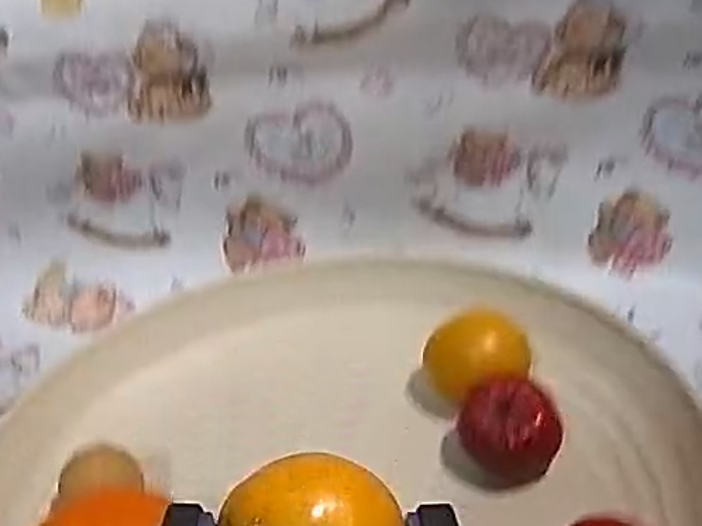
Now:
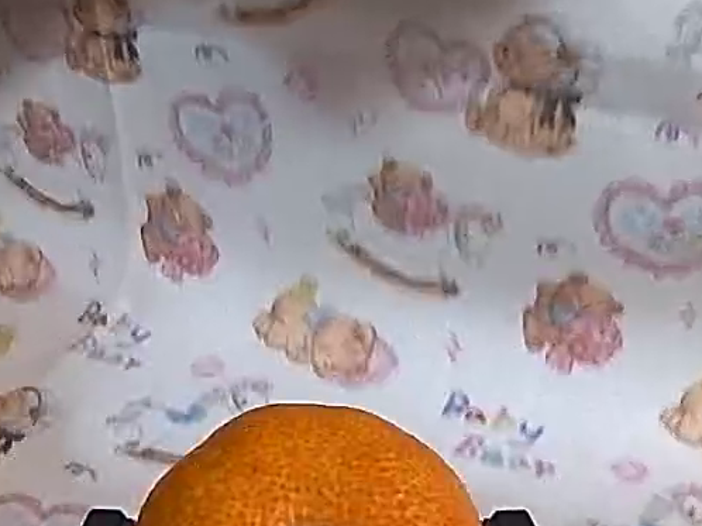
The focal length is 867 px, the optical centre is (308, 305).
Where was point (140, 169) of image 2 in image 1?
out of view
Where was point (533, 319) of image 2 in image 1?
out of view
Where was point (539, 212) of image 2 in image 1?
out of view
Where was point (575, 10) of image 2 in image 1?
out of view
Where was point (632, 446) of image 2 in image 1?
out of view
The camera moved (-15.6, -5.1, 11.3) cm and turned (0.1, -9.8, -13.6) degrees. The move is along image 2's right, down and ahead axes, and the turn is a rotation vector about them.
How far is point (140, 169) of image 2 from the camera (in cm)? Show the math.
Same point in image 1: out of view, so can't triangulate
Depth: about 28.1 cm
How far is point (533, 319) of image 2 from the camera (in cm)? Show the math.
Same point in image 1: out of view, so can't triangulate
Depth: about 24.8 cm
